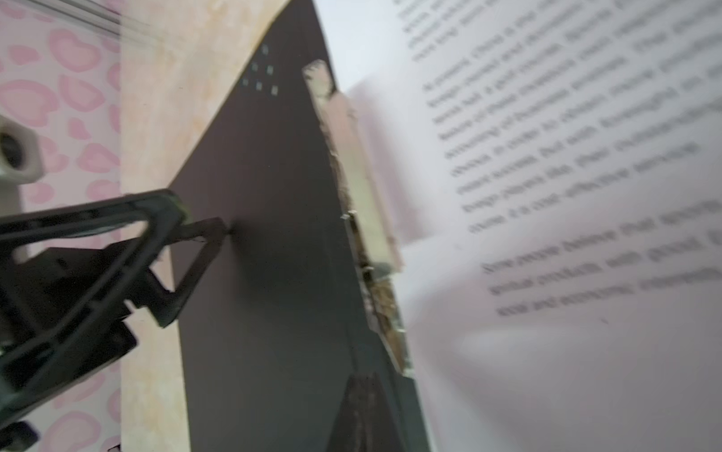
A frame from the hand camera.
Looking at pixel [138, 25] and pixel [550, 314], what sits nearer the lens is pixel [550, 314].
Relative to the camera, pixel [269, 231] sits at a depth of 0.19 m.
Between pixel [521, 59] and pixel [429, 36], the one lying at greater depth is pixel [429, 36].
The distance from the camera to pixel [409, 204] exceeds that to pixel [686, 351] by 0.05 m.
